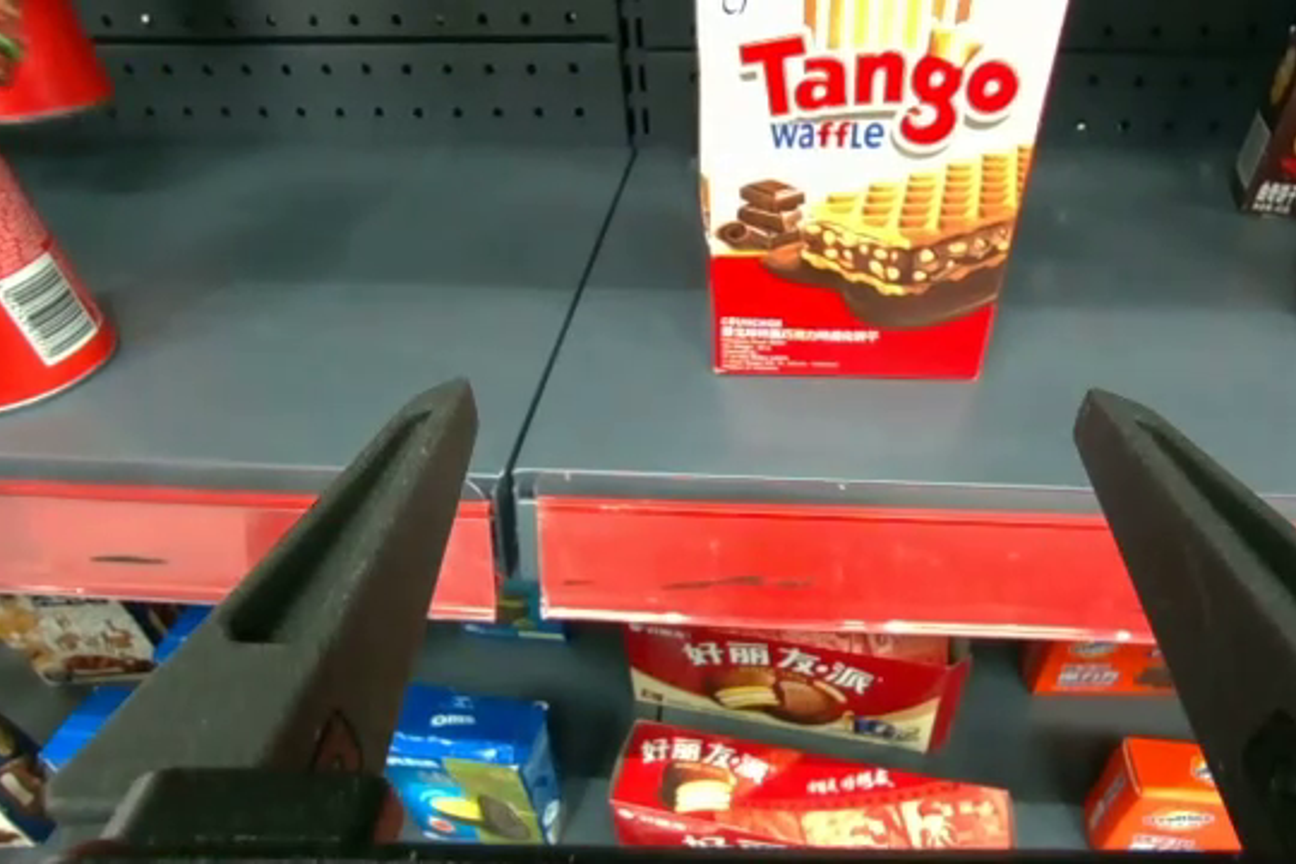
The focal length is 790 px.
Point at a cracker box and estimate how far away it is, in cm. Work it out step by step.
Location: (870, 97)
Edge pixels: (702, 189), (1026, 189)
Size in the image = 1026 − 702 = 324 px
Physical size ≈ 10.2 cm
Distance = focal length × physical size ÷ size in the image = 790 × 10.2 ÷ 324 = 24.9 cm
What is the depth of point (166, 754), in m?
0.06
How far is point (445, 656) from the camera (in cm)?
68.0
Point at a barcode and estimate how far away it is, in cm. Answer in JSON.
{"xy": [39, 298], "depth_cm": 28.6}
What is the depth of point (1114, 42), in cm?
43.6
